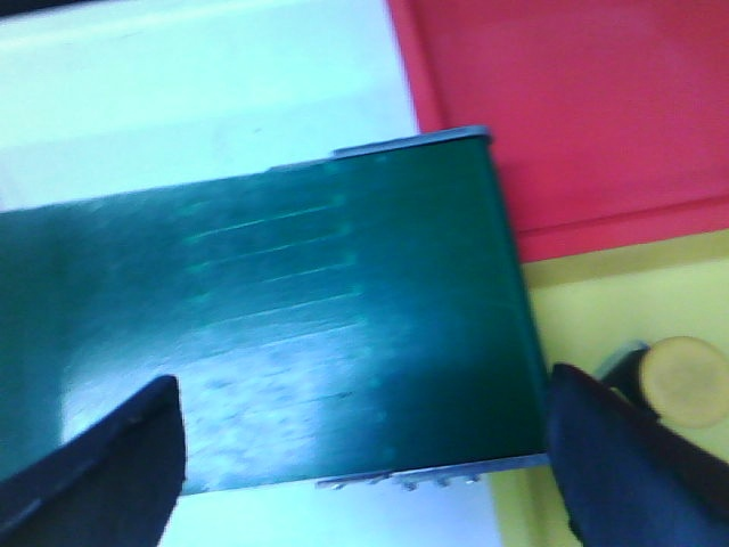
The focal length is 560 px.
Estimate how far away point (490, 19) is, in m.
0.37
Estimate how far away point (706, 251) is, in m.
0.31
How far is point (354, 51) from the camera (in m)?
0.37
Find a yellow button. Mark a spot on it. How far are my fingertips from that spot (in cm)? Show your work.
Where the fingertips would meet: at (375, 414), depth: about 11.7 cm
Yellow button: at (685, 370), depth: about 23.8 cm
Ahead = object depth - fingertip depth = 23.8 - 11.7 = 12.1 cm
Right of the fingertips: about 13.3 cm
Down from the fingertips: about 1.5 cm
Distance = sqrt(ahead^2 + right^2 + down^2) = sqrt(12.1^2 + 13.3^2 + 1.5^2) = 18.0 cm
